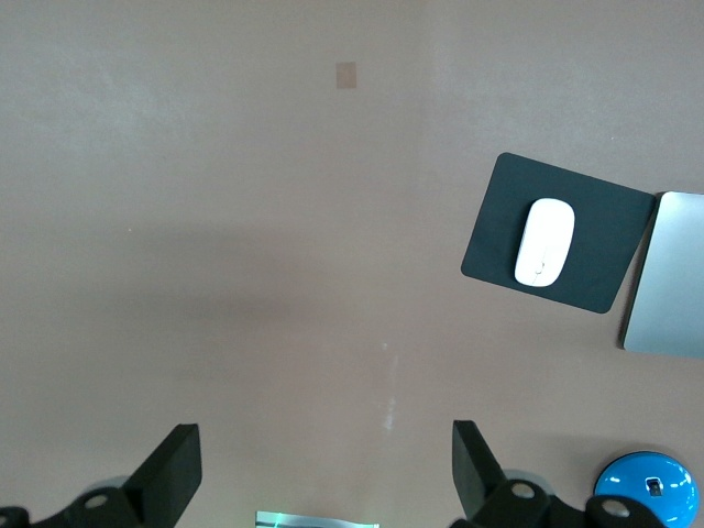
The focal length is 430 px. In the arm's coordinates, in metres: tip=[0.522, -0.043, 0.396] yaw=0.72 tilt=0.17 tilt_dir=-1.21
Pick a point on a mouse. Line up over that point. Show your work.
Mouse: at (548, 230)
Spot straight below the gripper: (365, 241)
Offset right in the picture ≈ 0.224 m
Offset up in the picture ≈ 0.016 m
Picture right, in the arm's axes = (cos(yaw), sin(yaw)) = (cos(0.72), sin(0.72)) = (0.752, 0.659)
Picture up, in the arm's axes = (-sin(yaw), cos(yaw)) = (-0.659, 0.752)
Move = offset right × picture right + offset up × picture up = 0.224 × (0.752, 0.659) + 0.016 × (-0.659, 0.752) = (0.158, 0.160) m
New position = tip + move = (0.522, -0.043) + (0.158, 0.160) = (0.680, 0.117) m
Length of the move = √(0.158² + 0.160²) = 0.225 m
Already lined up (within 0.02 m)? 0.225 ≥ 0.02, so no
